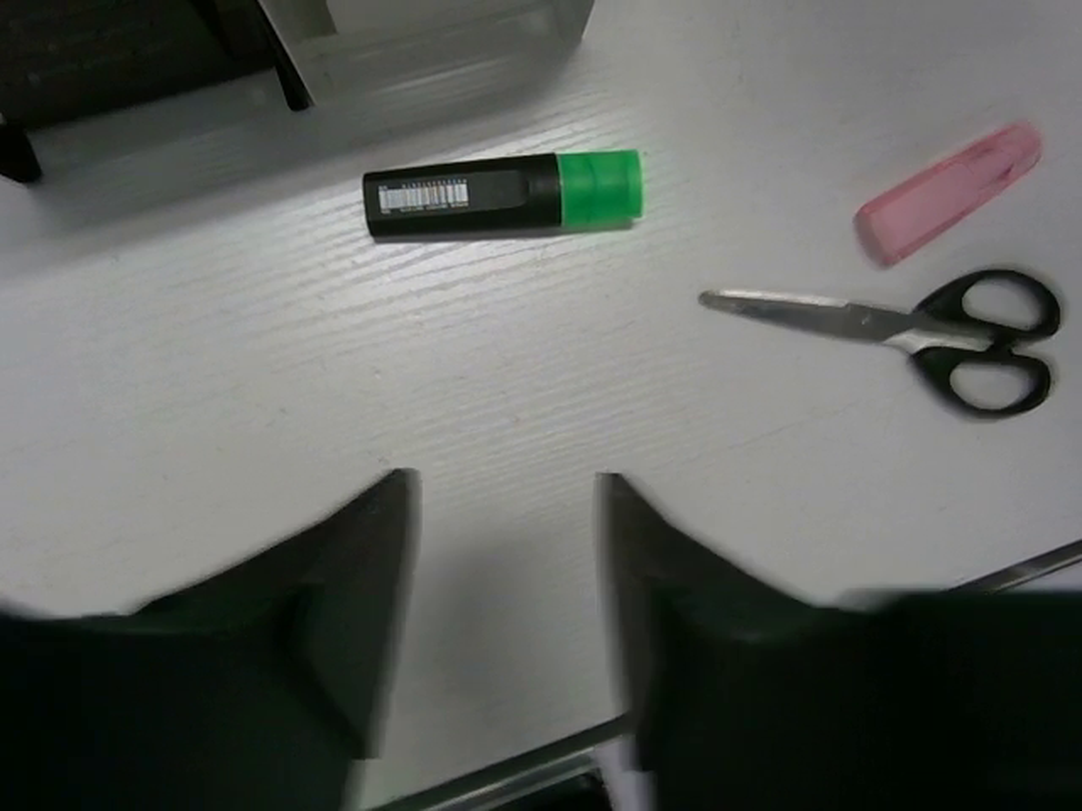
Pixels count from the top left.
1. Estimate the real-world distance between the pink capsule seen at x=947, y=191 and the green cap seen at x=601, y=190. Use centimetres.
15 cm
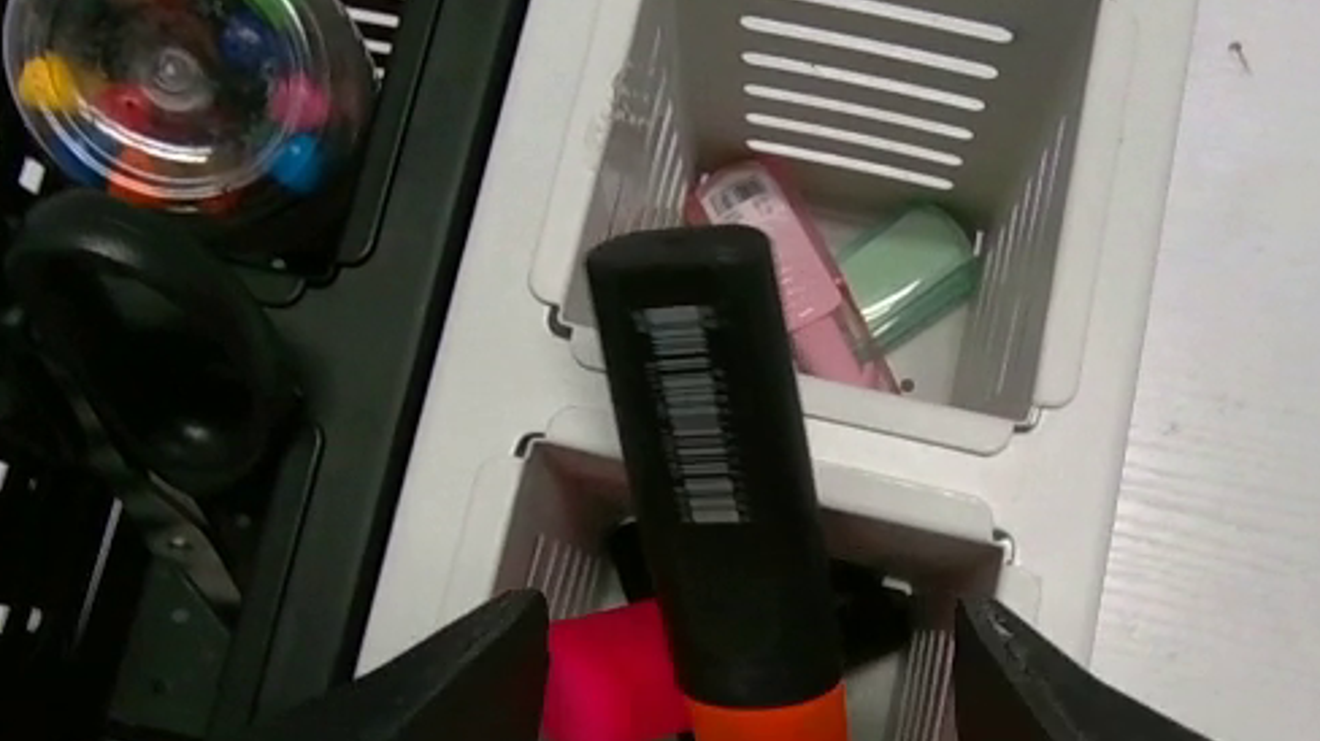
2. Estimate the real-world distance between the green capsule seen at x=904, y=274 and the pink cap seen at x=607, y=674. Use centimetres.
14 cm
